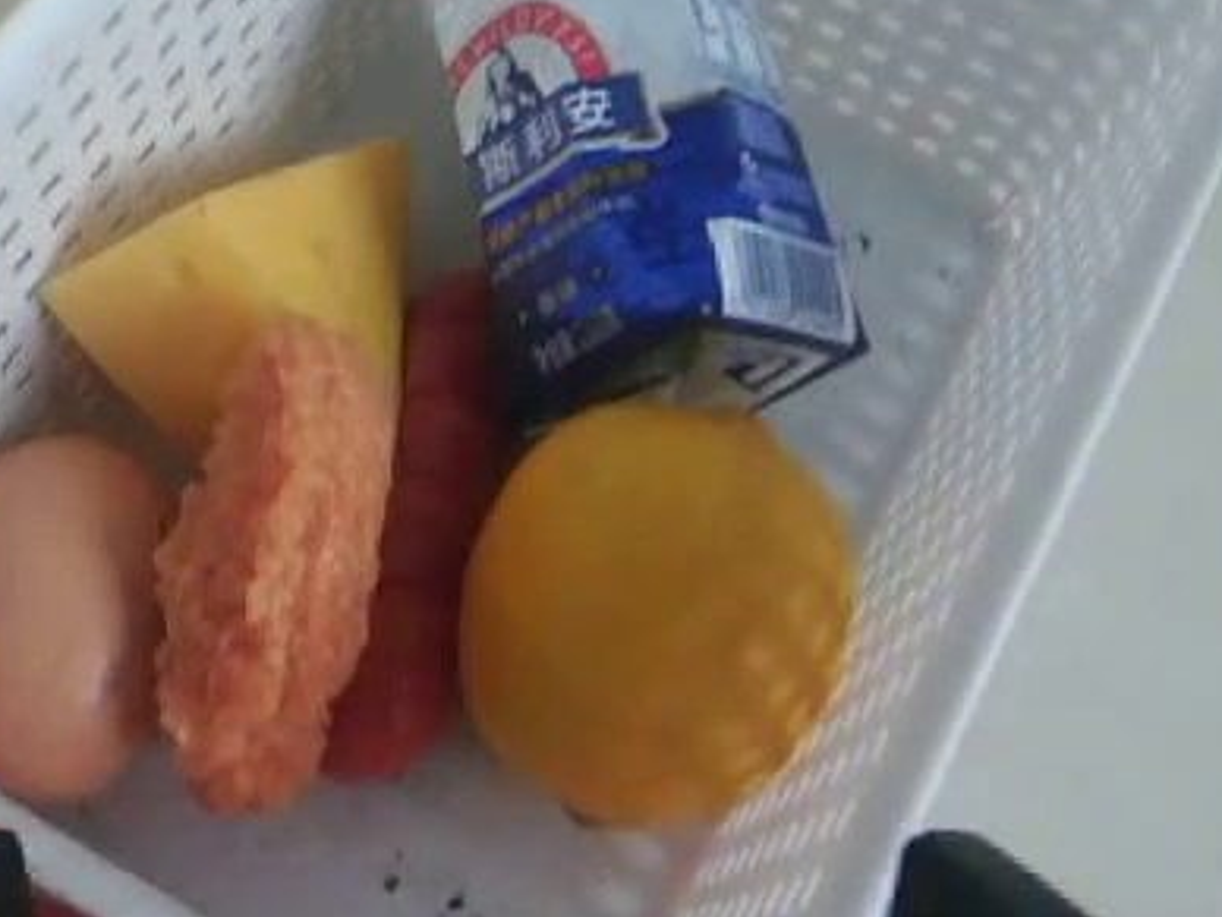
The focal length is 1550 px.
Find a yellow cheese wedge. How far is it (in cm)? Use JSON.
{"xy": [310, 237], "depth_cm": 23.7}
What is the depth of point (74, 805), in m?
0.24
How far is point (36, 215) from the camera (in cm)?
22.1
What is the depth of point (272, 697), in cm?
21.0
